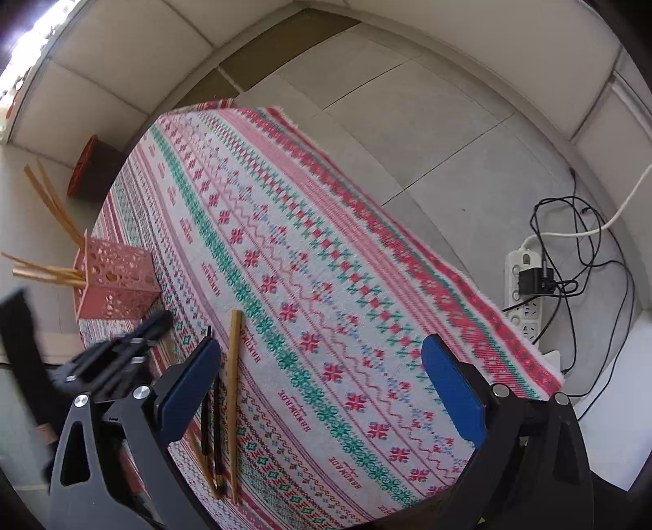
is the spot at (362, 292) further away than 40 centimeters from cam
no
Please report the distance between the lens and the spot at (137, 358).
13.5 centimeters
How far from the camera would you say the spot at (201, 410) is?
21.3 centimeters
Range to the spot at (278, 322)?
19.7 centimeters
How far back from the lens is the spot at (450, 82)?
42.3 centimeters
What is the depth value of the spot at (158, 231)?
27.7 centimeters
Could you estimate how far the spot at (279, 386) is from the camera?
19.0 centimeters
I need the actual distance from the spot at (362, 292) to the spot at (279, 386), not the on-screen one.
10.3 centimeters
